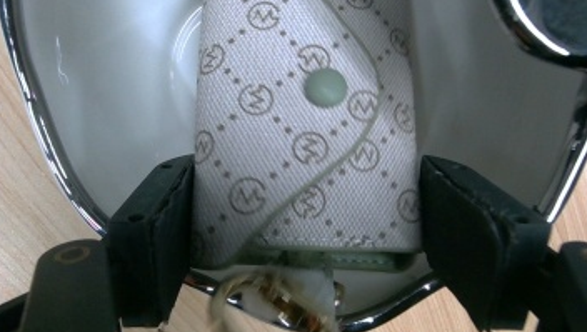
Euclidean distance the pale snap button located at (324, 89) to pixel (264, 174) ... 0.9 inches
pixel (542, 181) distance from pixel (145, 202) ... 3.3 inches
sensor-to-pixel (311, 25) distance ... 3.3 inches
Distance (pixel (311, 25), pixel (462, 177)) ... 1.9 inches
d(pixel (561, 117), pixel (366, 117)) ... 1.6 inches
